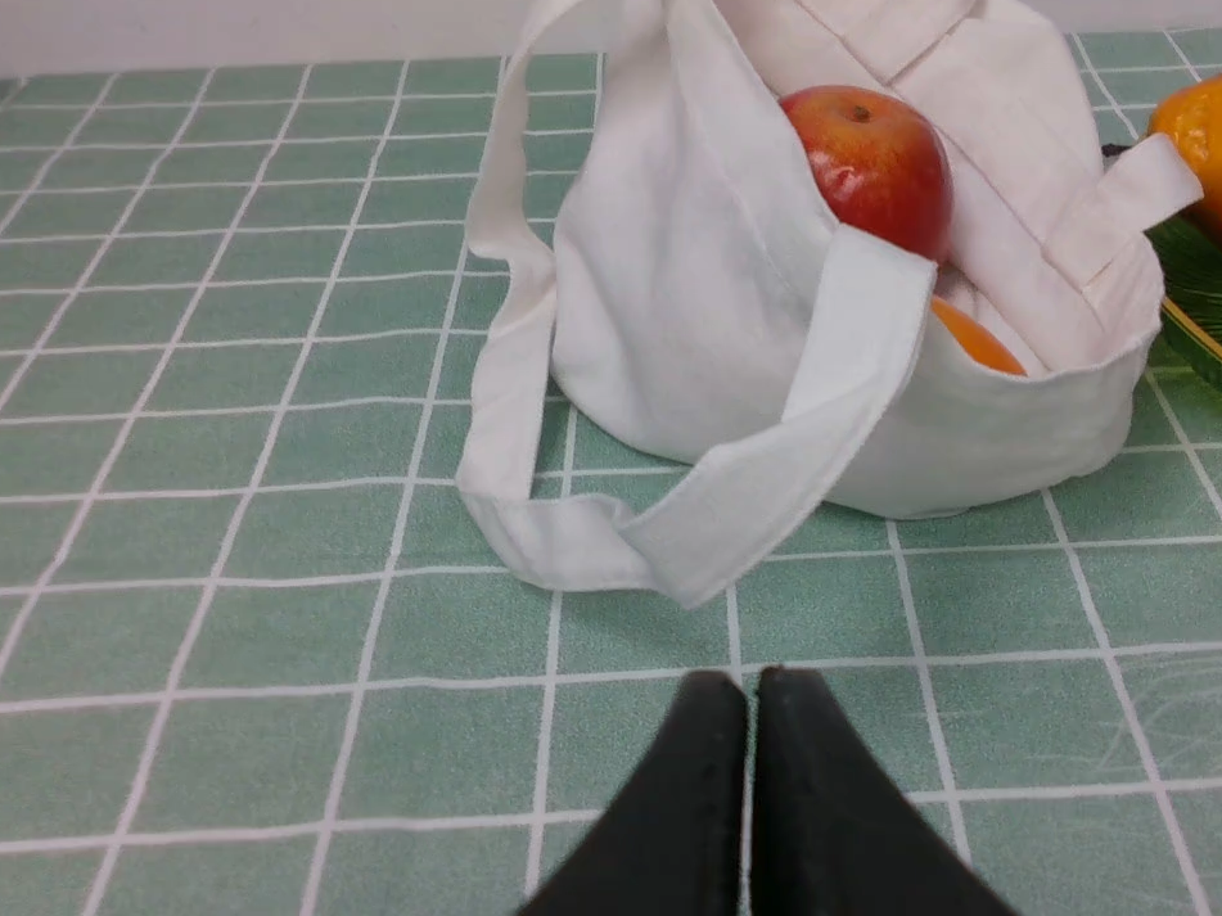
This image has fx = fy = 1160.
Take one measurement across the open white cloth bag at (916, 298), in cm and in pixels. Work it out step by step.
Actual span ≈ 20.0 cm
Endpoints: (505, 298), (1163, 298)
Span in pixels = 1163 − 505 = 658 px
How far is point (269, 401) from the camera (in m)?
0.38
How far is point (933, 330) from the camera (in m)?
0.25
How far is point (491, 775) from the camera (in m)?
0.27
